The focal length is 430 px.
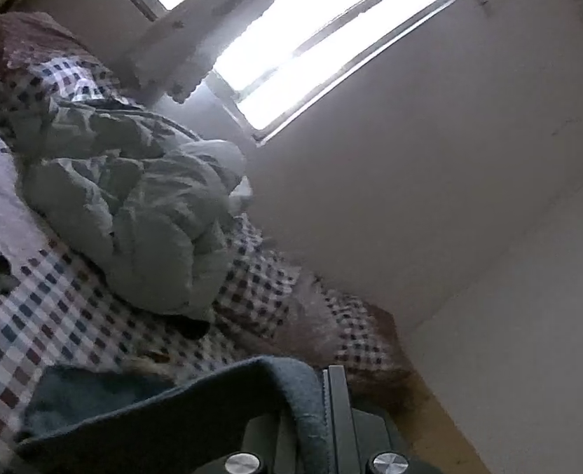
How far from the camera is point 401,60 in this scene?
1690 mm

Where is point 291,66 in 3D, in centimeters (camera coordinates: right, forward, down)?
(-0.6, 173.4, -72.1)

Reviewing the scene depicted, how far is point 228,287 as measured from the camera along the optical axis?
1.273 meters

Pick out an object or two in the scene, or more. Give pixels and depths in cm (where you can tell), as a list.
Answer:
- bunched pale grey quilt (137, 195): 95.0 cm
- dark teal garment (151, 406)

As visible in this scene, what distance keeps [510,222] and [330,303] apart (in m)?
1.110

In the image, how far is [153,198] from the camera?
3.093 ft

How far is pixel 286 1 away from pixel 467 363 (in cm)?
170.9

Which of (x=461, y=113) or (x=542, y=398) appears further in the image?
(x=461, y=113)

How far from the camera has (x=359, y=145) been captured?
175.9cm

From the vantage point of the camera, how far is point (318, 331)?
143.1cm

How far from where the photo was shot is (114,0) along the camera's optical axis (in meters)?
1.389

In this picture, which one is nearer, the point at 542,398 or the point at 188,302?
the point at 188,302

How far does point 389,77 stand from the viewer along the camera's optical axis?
1.702 m

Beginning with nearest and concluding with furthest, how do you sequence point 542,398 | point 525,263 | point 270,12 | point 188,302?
point 188,302
point 542,398
point 270,12
point 525,263

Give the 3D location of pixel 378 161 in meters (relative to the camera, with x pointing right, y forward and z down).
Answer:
(0.368, 1.796, -0.323)

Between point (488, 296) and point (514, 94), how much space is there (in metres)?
0.999

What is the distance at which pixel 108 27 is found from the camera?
1.417 m

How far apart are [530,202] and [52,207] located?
2.129 meters
